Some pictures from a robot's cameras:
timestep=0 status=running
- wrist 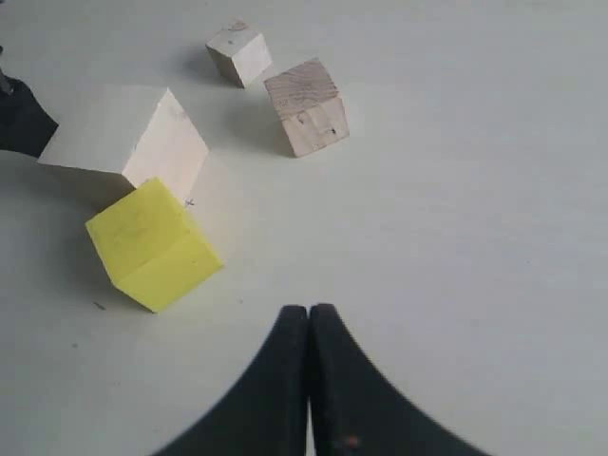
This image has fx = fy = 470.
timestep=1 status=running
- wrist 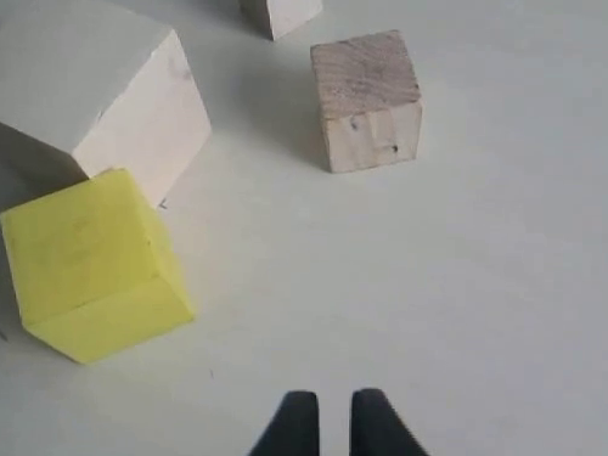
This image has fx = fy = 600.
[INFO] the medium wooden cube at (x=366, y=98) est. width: 5.0 centimeters
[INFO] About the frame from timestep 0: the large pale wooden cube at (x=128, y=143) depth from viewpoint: 32.9 centimeters
